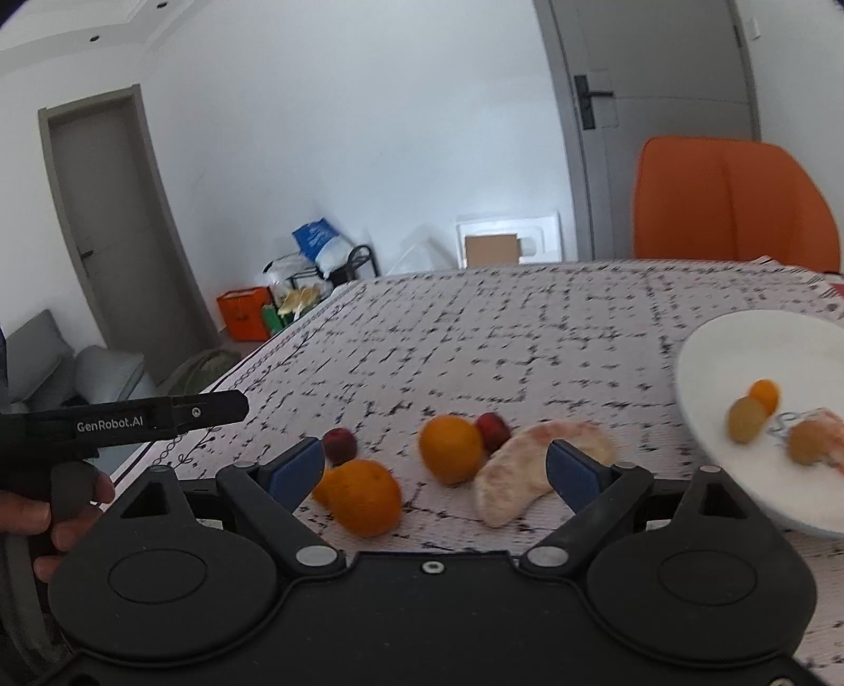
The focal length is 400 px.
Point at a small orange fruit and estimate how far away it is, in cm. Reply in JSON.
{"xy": [449, 441], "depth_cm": 20.9}
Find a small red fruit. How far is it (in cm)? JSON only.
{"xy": [494, 429], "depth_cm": 22.7}
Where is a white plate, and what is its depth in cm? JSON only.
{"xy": [751, 336], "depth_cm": 22.0}
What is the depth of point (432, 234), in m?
1.827
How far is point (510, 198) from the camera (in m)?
1.608
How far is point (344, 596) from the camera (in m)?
0.047
